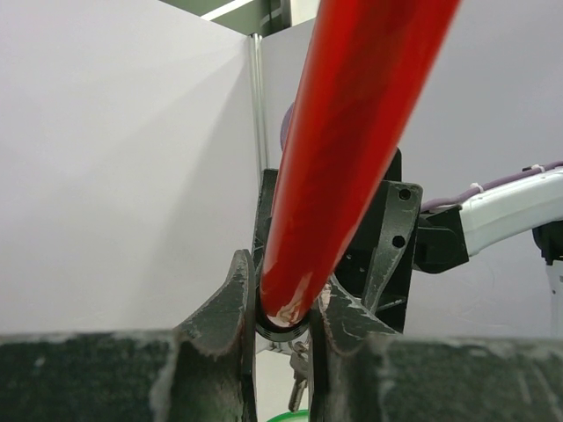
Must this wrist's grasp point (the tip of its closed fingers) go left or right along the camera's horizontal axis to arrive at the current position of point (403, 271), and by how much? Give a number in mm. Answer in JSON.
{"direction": "right", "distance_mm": 78}

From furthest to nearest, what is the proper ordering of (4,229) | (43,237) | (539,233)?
(43,237), (4,229), (539,233)

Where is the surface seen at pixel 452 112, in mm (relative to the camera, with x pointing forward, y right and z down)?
(827, 378, -219)

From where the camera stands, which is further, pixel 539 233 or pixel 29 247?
pixel 29 247

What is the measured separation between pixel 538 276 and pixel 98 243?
0.896 m

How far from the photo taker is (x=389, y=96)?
54 millimetres

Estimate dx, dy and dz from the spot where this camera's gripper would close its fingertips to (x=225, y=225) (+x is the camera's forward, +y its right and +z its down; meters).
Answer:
(0.906, -0.156, 0.021)

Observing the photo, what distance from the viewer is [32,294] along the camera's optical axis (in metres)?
0.684

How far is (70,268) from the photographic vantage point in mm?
736

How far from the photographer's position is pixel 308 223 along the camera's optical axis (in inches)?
2.95

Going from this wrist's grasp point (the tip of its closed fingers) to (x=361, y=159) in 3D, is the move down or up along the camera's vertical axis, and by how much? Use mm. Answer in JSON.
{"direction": "up", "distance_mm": 28}

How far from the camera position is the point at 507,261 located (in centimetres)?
78.5

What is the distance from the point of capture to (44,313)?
698 millimetres

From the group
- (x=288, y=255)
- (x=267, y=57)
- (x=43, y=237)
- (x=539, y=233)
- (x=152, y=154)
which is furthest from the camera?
(x=267, y=57)

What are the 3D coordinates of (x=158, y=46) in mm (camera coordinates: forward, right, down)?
(900, -289, -389)

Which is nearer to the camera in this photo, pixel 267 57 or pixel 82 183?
pixel 82 183

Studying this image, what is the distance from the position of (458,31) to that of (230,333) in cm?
92.6

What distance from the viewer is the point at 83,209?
0.759 metres

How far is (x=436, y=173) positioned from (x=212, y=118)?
58.9 centimetres

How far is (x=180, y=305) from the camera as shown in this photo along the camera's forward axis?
93.1 cm

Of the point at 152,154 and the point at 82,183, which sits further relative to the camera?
the point at 152,154

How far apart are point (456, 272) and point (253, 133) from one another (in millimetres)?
684

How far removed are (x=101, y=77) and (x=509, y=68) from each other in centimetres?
83.6

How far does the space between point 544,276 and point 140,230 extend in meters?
0.855

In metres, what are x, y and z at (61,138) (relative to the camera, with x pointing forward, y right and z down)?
(0.729, -0.418, -0.138)

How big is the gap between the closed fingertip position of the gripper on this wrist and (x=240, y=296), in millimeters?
53

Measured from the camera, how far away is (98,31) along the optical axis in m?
0.788
